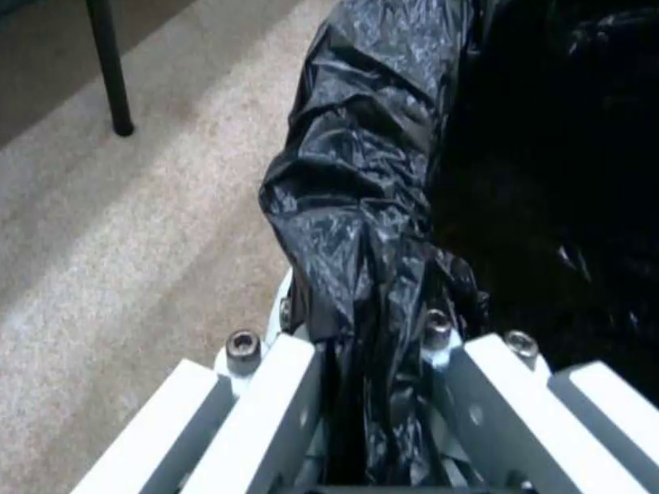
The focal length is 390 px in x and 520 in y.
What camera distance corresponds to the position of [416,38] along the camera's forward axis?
0.433ft

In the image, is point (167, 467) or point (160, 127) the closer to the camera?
point (167, 467)

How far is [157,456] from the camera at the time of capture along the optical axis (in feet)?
0.21

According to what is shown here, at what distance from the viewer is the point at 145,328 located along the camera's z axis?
0.42 metres

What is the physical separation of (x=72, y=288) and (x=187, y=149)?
0.21 meters

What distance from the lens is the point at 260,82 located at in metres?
0.66

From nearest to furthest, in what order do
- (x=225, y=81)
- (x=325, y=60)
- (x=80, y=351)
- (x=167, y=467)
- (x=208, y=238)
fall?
(x=167, y=467) → (x=325, y=60) → (x=80, y=351) → (x=208, y=238) → (x=225, y=81)

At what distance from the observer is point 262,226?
20.37 inches

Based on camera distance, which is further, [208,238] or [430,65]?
[208,238]

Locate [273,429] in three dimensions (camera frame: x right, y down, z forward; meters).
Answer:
(-0.010, 0.024, 0.070)

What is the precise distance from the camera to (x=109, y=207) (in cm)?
48.2

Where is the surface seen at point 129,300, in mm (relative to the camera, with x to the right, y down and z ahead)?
(-224, 45, 430)

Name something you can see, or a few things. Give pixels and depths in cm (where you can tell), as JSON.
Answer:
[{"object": "black liner", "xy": [366, 184]}, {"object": "dark furniture leg", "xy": [110, 54], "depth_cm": 47.8}]

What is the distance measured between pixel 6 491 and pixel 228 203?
0.31 meters

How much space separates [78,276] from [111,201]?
0.09 meters

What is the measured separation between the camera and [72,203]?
1.553ft

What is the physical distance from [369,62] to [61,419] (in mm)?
391

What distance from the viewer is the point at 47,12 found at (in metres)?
0.64
